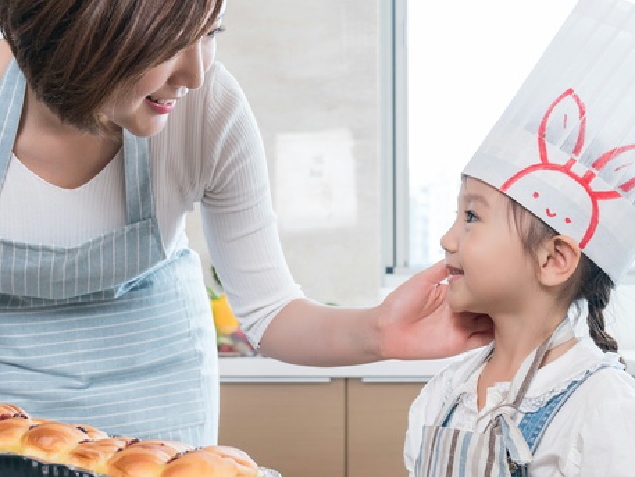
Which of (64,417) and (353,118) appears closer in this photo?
(64,417)

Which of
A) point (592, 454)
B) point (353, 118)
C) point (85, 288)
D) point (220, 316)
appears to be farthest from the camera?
point (353, 118)

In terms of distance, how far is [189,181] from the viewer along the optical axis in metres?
1.22

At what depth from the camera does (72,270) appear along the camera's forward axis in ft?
3.76

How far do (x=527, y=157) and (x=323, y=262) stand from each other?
6.59ft

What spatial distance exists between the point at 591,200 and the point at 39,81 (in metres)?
0.58

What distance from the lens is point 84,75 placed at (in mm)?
932

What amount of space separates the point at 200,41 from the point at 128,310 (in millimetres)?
400

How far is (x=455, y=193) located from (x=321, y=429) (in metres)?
1.15

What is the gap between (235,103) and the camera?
1.21 m

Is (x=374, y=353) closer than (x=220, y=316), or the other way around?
(x=374, y=353)

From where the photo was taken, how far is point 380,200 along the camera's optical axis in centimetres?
319

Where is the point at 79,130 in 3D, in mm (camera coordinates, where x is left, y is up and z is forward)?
(242, 111, 1049)

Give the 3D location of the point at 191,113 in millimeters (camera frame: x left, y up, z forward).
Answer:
(145, 144, 1175)

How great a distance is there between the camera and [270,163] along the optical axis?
3.11 metres

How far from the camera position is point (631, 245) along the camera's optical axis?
3.54 ft

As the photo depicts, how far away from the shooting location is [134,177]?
1.15 meters

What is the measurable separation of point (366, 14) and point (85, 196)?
2.14 metres

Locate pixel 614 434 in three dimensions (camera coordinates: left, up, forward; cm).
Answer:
(-29, -19, 98)

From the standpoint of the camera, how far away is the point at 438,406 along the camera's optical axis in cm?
124

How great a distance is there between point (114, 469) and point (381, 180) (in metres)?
2.60

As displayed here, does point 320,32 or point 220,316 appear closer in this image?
point 220,316

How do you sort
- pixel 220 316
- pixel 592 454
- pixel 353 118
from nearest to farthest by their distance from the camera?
1. pixel 592 454
2. pixel 220 316
3. pixel 353 118
